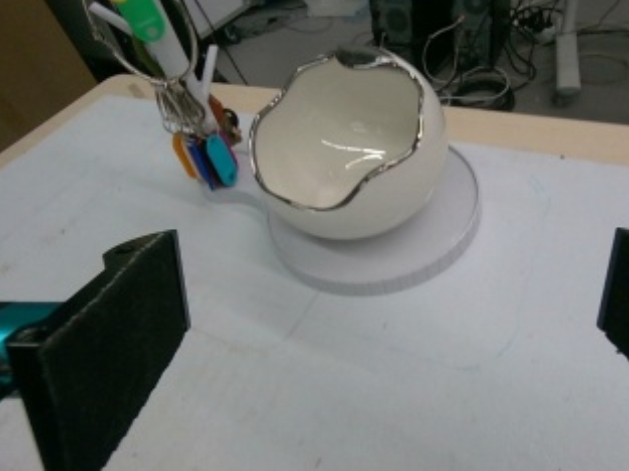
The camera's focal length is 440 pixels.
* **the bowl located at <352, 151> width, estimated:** 13cm
